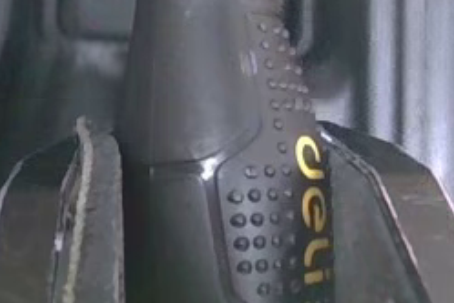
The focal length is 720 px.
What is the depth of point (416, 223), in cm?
6.7
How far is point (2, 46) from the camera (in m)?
0.11
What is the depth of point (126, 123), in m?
0.09
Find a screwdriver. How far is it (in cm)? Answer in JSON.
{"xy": [225, 183], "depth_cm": 7.8}
